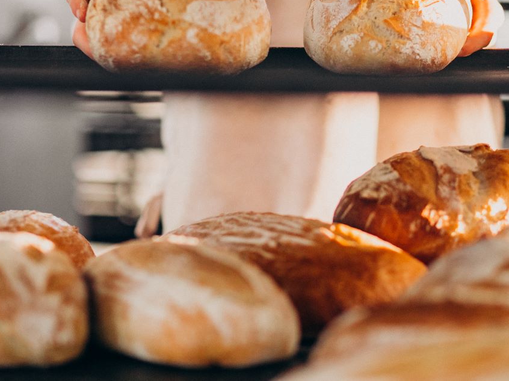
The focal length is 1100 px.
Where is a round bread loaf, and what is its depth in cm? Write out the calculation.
Position in the image: (312, 261)
Edge pixels: (173, 231), (407, 286)
Apparent size = √((407 − 173)² + (286 − 231)²) = 240 px
Actual size ≈ 22.0 cm
Depth = focal length × actual size ÷ apparent size = 1100 × 22.0 ÷ 240 = 100.8 cm
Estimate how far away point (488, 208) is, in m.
1.10
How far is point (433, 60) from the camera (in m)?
1.20
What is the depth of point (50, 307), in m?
0.90
